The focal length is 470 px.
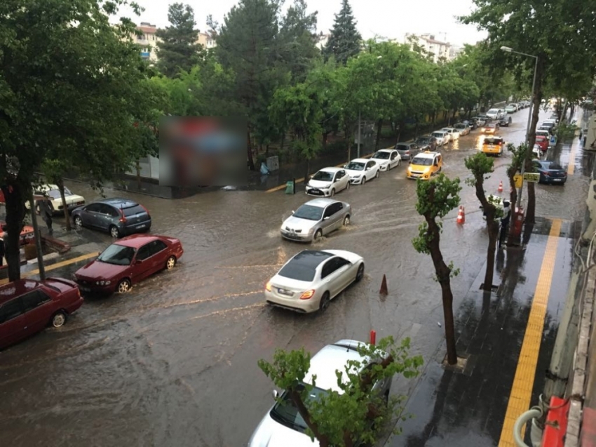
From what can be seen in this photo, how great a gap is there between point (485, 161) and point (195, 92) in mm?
21124

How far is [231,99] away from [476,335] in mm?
21420

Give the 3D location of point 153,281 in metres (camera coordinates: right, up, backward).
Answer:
(-4.61, -1.85, -14.83)

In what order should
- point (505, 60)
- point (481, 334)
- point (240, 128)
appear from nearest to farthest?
1. point (481, 334)
2. point (505, 60)
3. point (240, 128)

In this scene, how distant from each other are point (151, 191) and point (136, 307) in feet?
48.7

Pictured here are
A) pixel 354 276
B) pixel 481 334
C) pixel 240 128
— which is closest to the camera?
pixel 481 334

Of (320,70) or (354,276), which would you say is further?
(320,70)

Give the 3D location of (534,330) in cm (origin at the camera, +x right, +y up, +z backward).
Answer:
(574, -258, -1130)

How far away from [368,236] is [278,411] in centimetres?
1223

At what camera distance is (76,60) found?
11.0 metres

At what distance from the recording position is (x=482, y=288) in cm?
1370

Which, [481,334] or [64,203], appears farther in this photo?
[64,203]

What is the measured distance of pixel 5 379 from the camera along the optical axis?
9766mm

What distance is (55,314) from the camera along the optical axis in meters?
11.8

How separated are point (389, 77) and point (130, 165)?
2512 centimetres

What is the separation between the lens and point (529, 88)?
20.5 metres

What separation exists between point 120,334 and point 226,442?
4959mm

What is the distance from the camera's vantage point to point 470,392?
354 inches

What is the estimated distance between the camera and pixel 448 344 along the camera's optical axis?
9.88m

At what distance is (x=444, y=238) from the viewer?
736 inches

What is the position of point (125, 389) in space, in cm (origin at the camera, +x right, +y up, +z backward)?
(-351, -338, -947)

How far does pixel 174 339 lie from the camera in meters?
11.3

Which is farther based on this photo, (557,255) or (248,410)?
(557,255)
